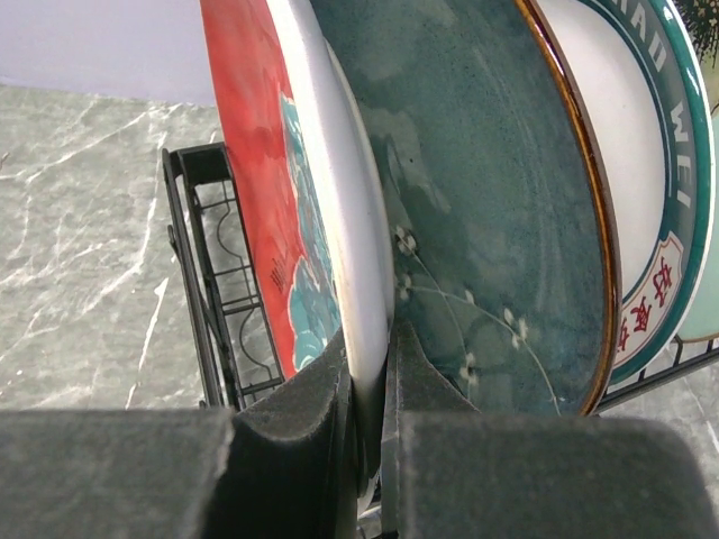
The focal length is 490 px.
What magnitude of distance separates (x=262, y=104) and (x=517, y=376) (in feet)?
0.490

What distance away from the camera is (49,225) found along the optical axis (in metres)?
0.546

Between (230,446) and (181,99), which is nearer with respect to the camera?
(230,446)

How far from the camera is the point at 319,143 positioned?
89 millimetres

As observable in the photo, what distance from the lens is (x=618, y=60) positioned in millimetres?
160

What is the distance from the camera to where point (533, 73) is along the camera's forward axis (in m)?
0.104

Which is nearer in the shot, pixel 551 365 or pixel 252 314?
pixel 551 365

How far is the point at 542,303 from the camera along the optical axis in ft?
0.428

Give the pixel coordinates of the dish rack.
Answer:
(206, 270)

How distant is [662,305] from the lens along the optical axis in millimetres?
155

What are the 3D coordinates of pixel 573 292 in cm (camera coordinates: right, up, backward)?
(5.4, -0.6, -11.9)

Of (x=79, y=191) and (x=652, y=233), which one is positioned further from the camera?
(x=79, y=191)

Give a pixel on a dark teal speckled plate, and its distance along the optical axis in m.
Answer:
(484,201), 0.135 m

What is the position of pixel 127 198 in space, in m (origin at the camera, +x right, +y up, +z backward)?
(-0.262, 0.081, -0.572)

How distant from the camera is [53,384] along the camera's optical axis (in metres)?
0.453

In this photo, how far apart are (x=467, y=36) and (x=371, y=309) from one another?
0.235 feet

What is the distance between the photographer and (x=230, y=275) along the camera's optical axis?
1.725 feet

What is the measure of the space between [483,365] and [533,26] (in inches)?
4.03

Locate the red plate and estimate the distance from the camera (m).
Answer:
(261,168), 0.238 m

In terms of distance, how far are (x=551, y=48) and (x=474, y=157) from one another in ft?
0.127
